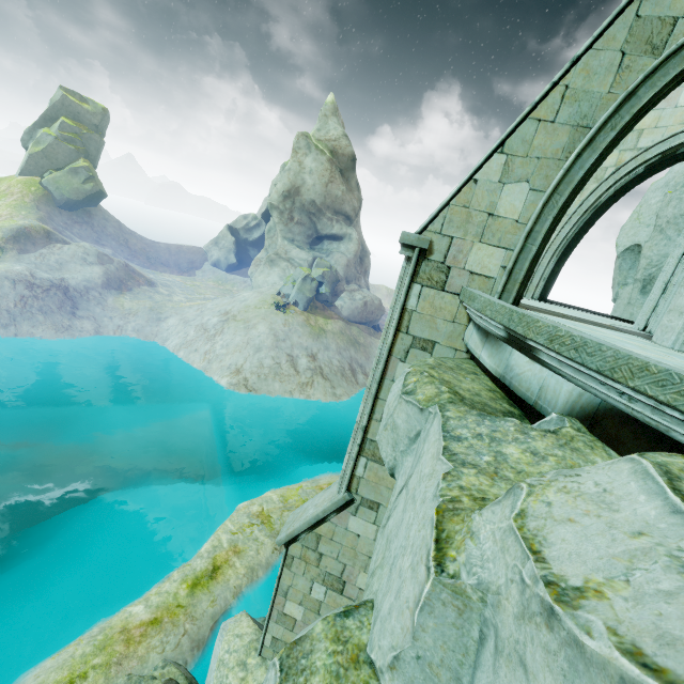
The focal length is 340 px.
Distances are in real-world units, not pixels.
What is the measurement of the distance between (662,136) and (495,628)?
11064 millimetres

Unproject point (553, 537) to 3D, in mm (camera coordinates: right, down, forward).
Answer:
(793, 732, 1284)

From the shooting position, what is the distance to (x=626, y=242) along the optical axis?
1487 cm

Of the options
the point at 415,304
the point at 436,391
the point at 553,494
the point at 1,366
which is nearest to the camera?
the point at 553,494

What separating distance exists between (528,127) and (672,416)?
4189mm

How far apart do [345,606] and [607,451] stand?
214 centimetres

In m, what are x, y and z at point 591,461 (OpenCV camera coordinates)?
(1.65, 0.79, 2.26)

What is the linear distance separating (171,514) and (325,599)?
14.9 meters

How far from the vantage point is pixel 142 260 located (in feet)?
186

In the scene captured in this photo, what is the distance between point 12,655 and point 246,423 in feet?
60.1

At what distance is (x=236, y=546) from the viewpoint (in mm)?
16391

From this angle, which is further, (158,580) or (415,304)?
(158,580)

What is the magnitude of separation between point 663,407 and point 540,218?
11.5ft

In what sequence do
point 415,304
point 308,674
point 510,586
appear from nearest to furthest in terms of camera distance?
1. point 510,586
2. point 308,674
3. point 415,304

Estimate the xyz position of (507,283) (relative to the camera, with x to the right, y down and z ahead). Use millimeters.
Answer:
(2420, -854, 5012)

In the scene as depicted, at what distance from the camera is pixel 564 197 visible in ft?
15.1

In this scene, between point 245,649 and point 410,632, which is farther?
point 245,649

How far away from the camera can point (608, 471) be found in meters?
1.45

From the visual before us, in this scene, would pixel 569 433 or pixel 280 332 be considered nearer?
pixel 569 433

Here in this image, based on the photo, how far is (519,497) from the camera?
1.58 meters

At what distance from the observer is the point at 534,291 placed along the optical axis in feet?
33.2

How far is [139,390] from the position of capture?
1264 inches

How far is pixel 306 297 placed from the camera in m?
39.5
